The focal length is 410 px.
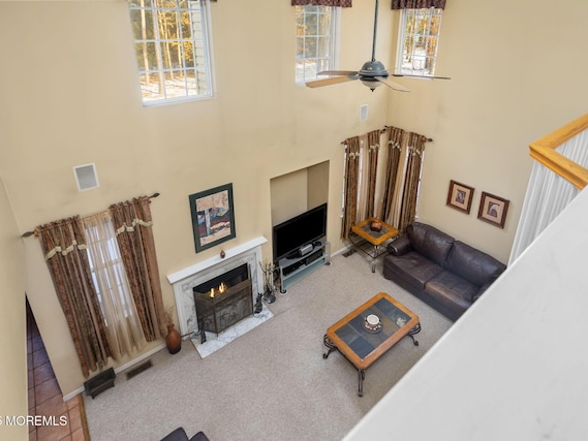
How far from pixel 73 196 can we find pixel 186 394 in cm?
296

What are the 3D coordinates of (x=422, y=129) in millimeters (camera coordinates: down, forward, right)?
(-1598, 7267, 2251)

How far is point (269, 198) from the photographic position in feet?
21.2

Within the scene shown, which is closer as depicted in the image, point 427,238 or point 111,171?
point 111,171

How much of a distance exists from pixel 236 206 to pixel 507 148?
416cm

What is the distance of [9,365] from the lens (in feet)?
7.23

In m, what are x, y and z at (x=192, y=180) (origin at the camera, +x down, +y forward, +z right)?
(-0.53, 5.44, -1.33)

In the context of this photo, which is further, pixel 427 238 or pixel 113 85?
pixel 427 238

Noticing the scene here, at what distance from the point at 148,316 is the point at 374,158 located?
4.74 metres

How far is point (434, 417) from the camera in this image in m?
0.47

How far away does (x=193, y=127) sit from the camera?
517cm

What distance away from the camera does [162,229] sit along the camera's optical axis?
5.45m

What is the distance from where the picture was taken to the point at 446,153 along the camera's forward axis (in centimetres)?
707

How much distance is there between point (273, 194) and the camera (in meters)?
7.04

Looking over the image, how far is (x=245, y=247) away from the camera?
6438 mm

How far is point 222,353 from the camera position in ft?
20.2

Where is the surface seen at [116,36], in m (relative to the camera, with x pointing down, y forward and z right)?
(-1.89, 4.25, -1.82)

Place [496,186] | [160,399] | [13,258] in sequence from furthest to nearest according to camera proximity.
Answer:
[496,186], [160,399], [13,258]

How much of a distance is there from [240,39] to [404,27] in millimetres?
3194

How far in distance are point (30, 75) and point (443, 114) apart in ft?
19.0

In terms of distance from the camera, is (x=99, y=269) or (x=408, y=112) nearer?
(x=99, y=269)

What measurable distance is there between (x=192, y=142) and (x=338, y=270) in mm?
3947

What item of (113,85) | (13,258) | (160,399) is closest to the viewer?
(13,258)
